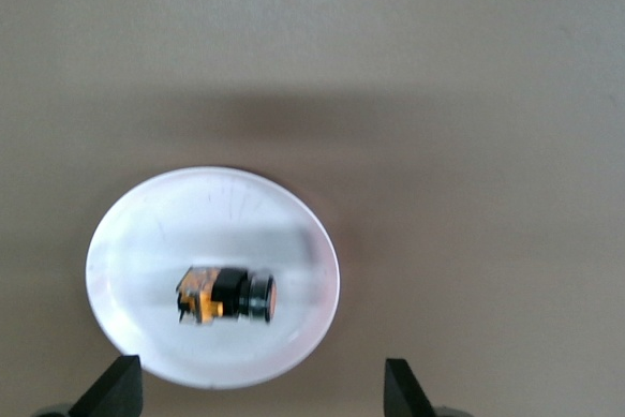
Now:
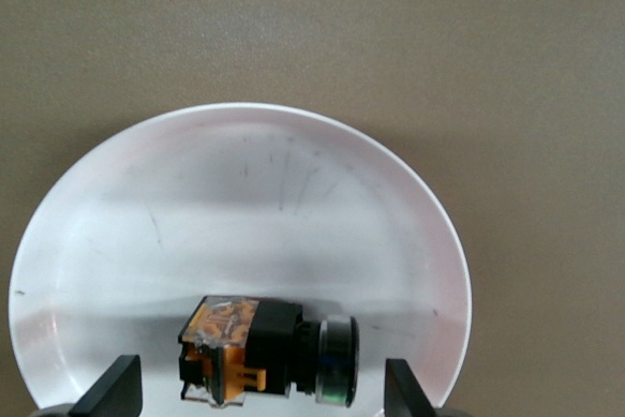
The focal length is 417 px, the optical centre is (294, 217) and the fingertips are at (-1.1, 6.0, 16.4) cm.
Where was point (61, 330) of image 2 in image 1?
[112, 286]
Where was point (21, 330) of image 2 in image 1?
[92, 287]
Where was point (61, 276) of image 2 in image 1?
[111, 258]
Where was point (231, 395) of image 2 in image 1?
[205, 319]
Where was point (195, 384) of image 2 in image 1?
[186, 315]
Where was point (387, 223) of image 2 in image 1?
[292, 223]
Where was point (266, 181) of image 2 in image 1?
[221, 202]
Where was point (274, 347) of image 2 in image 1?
[226, 293]
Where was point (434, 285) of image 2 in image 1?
[319, 257]
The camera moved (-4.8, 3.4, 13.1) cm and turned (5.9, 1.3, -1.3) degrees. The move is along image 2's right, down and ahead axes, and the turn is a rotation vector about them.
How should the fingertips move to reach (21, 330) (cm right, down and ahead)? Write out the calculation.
Same point in image 1: (92, 287)
Lens distortion: small
Without the rotation = (92, 287) rotated by (-5.9, -1.3, 1.3) degrees = (73, 328)
Parallax in x = 73 − 21 = 52 px
Pixels from centre = 73 − 294 = -221 px
Depth = (focal length × move right − pixels from centre × move ahead) ÷ parallax = (417 × (-4.8) − (-221) × 13.1) ÷ 52 = (-2001.6 − (-2895.1)) ÷ 52 = 893.5 ÷ 52 = 17.2 cm
Right of the camera ≈ -11.4 cm
Down from the camera ≈ 4.8 cm
Offset = (right, down, depth) − fingertips = (-11.4, 4.8, 17.2) − (-1.1, 6.0, 16.4) = (-10.3, -1.2, 0.8) cm
Is that point where the fingertips would close? no
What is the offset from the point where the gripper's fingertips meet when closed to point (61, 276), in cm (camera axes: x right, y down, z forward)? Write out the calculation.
Same point in image 1: (111, 258)
Lens distortion: small
Without the rotation = (111, 258) rotated by (-5.9, -1.3, 1.3) degrees = (95, 298)
Parallax in x = 95 − 61 = 34 px
Pixels from centre = 95 − 294 = -199 px
Depth = (focal length × move right − pixels from centre × move ahead) ÷ parallax = (417 × (-4.8) − (-199) × 13.1) ÷ 34 = (-2001.6 − (-2606.9)) ÷ 34 = 605.3 ÷ 34 = 17.8 cm
Right of the camera = (x − centre x) × depth ÷ focal length = (61 − 294) × 17.8 ÷ 417 = -9.9 cm
Down from the camera = (y − centre y) × depth ÷ focal length = (276 − 217) × 17.8 ÷ 417 = 2.5 cm
Offset = (right, down, depth) − fingertips = (-9.9, 2.5, 17.8) − (-1.1, 6.0, 16.4) = (-8.8, -3.5, 1.4) cm
Is that point where the fingertips would close? no
